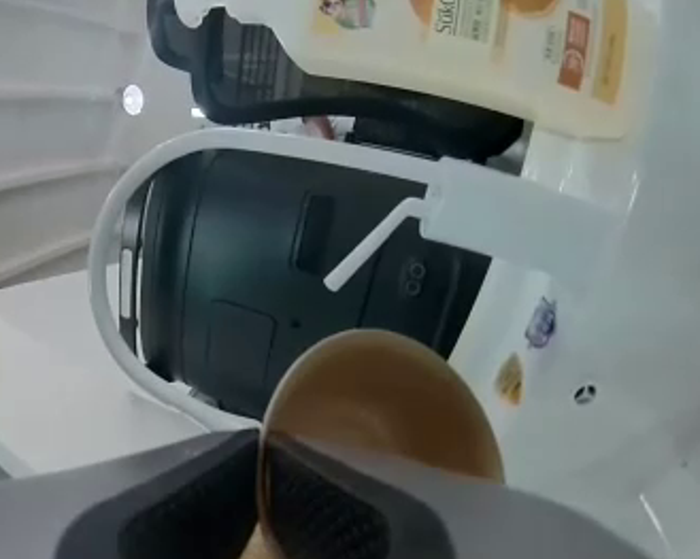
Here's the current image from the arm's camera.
Locate a soap bottle with one point. Return JSON.
=> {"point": [458, 1]}
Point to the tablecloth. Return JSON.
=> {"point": null}
Camera distance of the tan bowl at 384,400, in cm? Return JSON.
=> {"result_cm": 14.7}
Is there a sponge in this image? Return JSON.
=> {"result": false}
What distance is the white curved faucet at 101,294 from the camera at, in cm? Return JSON.
=> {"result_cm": 19.9}
